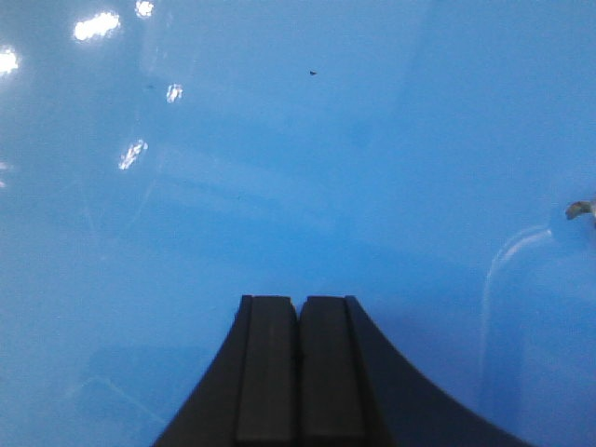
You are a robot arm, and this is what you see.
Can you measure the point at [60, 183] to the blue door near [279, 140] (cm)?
7.8 centimeters
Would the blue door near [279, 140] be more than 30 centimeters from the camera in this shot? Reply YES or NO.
NO
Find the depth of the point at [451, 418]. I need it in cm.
6.8 centimeters
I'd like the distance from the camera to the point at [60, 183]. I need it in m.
0.161 meters
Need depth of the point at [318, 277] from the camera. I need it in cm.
15.6 centimeters
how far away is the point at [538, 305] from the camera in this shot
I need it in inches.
6.2 inches
